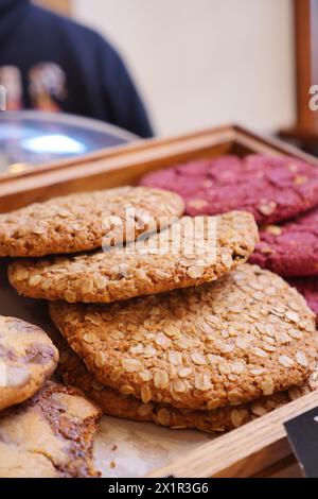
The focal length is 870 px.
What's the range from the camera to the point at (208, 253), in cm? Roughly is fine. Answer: 36 centimeters
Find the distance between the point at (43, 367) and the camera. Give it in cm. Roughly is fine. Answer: 32 centimeters
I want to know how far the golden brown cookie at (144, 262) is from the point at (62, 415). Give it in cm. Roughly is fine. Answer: 7 centimeters
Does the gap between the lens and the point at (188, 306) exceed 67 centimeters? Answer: no
